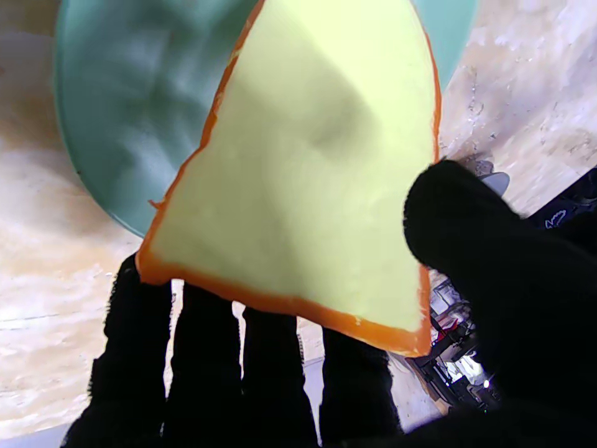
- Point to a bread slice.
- (301,173)
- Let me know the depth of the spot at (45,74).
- Approx. 106 millimeters
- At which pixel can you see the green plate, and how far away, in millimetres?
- (109,125), 112 millimeters
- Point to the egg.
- Not found
